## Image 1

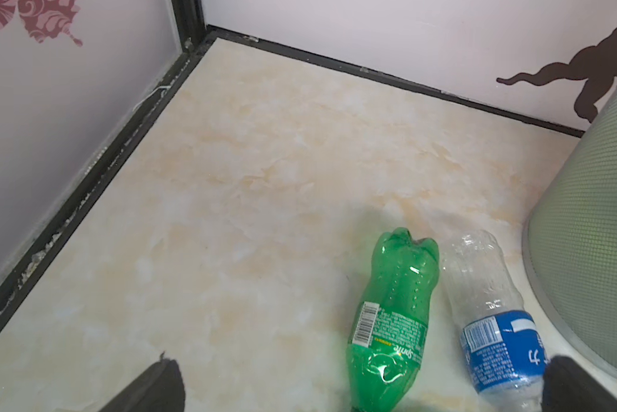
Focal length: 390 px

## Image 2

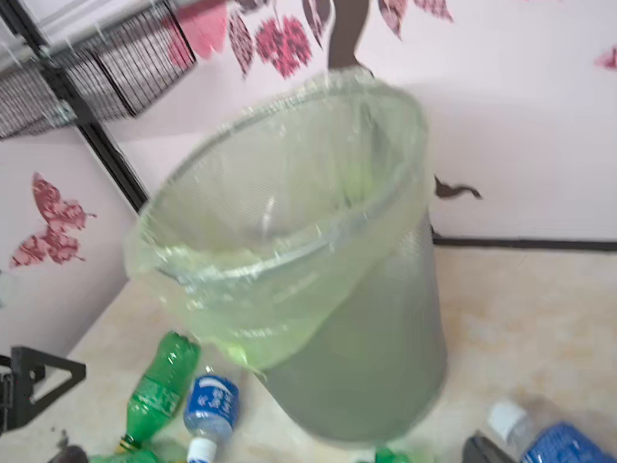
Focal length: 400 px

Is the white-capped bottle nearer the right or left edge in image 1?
right
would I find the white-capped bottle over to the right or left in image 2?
left
